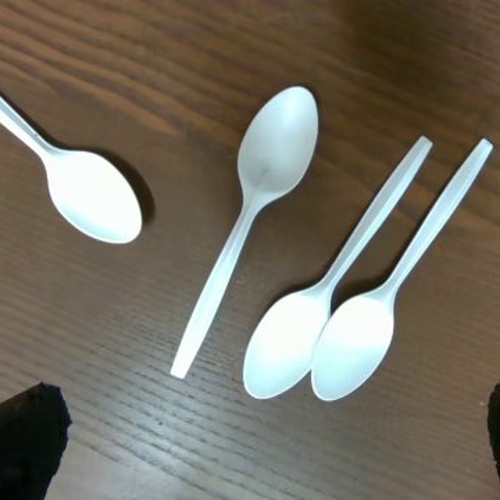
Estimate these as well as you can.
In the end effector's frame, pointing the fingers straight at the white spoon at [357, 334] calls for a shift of 0.046 m right and 0.073 m down.
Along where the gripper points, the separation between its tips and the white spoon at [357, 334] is 0.125 m.
